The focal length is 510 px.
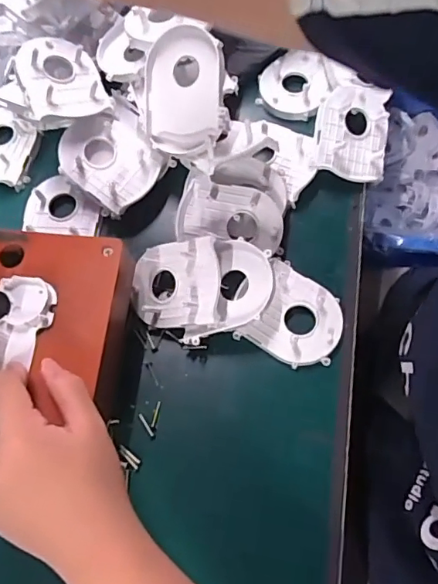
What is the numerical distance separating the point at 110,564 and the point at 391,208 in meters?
0.734

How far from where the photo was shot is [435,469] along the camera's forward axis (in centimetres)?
26.5

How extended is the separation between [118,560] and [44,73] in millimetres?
356

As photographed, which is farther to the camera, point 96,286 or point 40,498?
point 96,286

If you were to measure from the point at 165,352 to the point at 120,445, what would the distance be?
0.243 ft

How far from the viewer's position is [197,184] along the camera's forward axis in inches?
15.70

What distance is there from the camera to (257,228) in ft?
1.325

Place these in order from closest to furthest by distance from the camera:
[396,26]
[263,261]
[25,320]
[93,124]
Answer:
[396,26] → [25,320] → [263,261] → [93,124]

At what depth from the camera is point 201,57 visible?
37.0 cm

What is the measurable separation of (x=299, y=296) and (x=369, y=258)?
0.226 metres

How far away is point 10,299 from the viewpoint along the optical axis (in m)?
0.344

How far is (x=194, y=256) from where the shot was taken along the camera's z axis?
37.8 cm

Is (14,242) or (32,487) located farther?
(14,242)

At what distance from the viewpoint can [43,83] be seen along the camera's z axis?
0.396 metres

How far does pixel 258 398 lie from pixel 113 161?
0.728 ft

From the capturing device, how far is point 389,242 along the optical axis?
587 millimetres

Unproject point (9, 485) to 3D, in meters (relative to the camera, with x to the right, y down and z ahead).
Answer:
(-0.106, 0.098, 0.266)

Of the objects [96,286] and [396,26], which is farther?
[96,286]

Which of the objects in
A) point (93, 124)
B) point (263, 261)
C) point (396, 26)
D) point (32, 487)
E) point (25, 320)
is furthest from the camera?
point (93, 124)

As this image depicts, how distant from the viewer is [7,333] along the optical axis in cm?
33.3

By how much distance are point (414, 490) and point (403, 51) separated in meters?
0.262

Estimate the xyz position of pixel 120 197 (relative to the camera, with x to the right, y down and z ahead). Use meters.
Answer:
(-0.081, -0.078, 0.416)

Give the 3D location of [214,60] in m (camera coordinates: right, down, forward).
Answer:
(-0.003, -0.168, 0.363)
